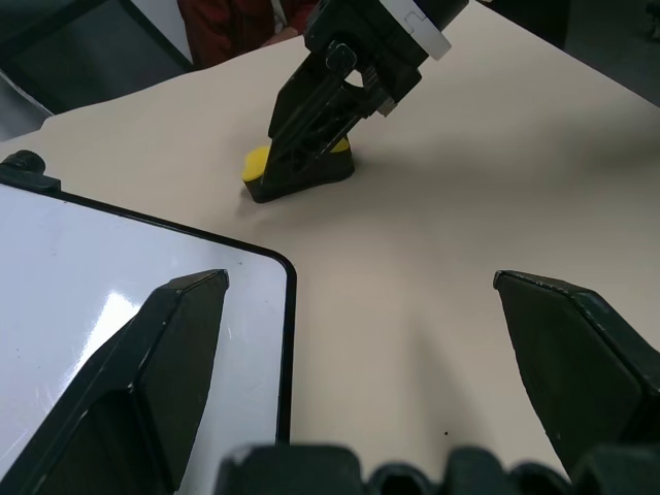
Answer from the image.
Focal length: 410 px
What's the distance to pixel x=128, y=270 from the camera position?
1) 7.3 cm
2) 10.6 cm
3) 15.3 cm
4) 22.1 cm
3) 15.3 cm

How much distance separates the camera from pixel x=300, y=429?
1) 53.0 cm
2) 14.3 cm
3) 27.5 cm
2) 14.3 cm

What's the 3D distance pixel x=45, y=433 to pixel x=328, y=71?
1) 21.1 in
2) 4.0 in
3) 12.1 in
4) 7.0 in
4) 7.0 in

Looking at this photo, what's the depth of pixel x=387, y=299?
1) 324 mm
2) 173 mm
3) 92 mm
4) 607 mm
2) 173 mm

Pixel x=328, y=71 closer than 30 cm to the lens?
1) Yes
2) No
1) Yes

